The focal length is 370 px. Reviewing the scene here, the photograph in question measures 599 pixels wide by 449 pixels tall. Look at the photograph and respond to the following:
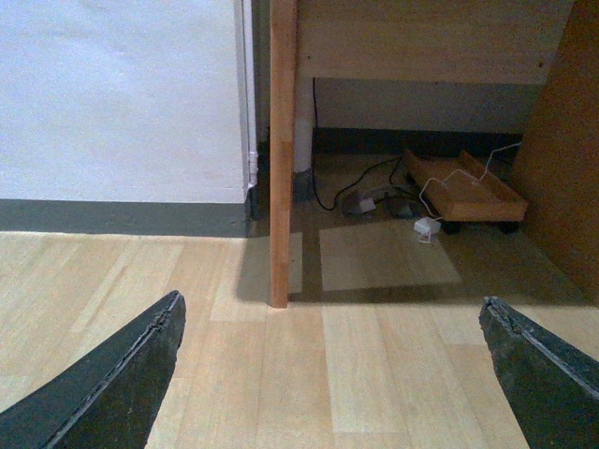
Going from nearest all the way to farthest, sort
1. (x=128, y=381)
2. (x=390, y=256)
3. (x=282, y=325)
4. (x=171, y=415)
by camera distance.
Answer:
(x=128, y=381) → (x=171, y=415) → (x=282, y=325) → (x=390, y=256)

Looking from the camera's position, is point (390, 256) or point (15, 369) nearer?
point (15, 369)

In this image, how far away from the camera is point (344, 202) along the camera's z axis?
3.962ft

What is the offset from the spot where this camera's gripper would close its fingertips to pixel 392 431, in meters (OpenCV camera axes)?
(0.141, 0.303, 0.495)

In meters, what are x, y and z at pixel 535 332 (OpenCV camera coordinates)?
(0.053, 0.023, 0.083)

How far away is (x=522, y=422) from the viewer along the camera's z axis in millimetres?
84

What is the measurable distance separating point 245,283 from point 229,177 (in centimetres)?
27.3

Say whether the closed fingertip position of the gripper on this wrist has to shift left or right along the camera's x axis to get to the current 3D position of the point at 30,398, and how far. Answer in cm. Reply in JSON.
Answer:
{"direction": "left", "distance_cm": 5.5}

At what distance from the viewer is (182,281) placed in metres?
0.90

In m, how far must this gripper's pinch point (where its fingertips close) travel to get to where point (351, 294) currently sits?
0.81

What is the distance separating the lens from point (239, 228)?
1048 mm

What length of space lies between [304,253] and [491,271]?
0.49 m

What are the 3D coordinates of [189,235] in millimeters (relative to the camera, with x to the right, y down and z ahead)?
(-308, 15, 1050)

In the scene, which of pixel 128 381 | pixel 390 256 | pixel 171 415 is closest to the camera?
pixel 128 381

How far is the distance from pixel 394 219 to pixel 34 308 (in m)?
0.98

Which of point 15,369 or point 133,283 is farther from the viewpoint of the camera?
point 133,283

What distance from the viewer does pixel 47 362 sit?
690mm

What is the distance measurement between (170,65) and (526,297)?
98.7 cm

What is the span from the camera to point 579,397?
0.07m

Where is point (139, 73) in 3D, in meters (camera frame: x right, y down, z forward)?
(-0.352, -0.346, 0.820)

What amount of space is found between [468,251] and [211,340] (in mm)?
738

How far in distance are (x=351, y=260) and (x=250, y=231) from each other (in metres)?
0.30

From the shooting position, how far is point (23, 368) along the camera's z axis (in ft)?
2.23

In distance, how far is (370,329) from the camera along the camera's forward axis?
79.6 cm

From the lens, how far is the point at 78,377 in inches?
2.67

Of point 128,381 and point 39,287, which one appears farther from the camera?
point 39,287

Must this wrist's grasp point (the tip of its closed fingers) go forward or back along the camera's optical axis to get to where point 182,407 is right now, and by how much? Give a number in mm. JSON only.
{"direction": "forward", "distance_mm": 527}
